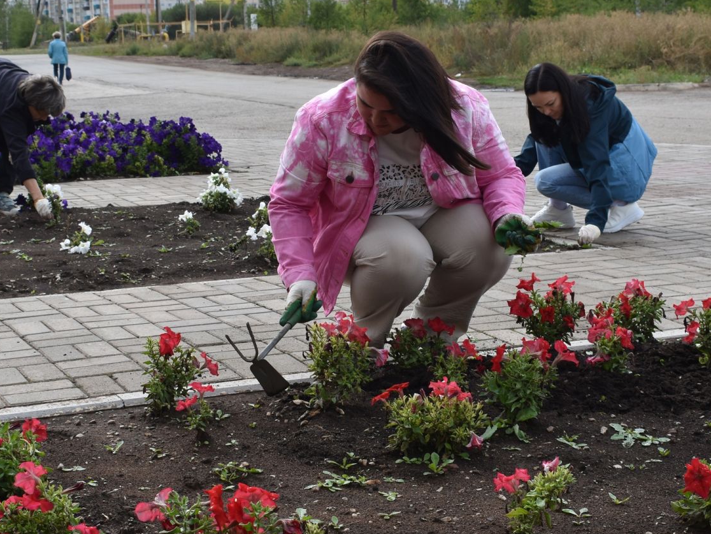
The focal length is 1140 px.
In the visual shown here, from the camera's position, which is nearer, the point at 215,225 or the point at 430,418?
the point at 430,418

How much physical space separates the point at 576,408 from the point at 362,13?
47.7m

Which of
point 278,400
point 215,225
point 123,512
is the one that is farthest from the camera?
point 215,225

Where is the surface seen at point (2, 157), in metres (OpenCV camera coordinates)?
(-2.53, -0.78, 8.10)

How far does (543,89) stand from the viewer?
20.8 feet

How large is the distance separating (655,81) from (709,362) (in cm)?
2045

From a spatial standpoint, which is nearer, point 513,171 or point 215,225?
point 513,171

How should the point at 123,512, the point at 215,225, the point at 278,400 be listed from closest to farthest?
the point at 123,512, the point at 278,400, the point at 215,225

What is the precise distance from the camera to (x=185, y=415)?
138 inches

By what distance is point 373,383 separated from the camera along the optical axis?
3849mm

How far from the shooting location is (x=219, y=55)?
148ft

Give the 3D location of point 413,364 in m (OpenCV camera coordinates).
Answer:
(0.20, 0.33, 3.88)

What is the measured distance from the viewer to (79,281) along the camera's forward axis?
590cm

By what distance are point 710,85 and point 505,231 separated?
66.2 ft

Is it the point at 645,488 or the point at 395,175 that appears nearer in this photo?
the point at 645,488

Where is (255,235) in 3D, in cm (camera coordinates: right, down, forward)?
(-59, -18, 664)

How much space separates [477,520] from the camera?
9.16 feet

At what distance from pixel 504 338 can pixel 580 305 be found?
604 mm

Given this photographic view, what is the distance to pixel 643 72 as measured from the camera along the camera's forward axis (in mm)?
24642

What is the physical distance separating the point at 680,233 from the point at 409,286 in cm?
378

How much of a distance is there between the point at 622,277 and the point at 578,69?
20778 millimetres

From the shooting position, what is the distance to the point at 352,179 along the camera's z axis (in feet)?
12.5

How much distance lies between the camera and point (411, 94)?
11.4 ft
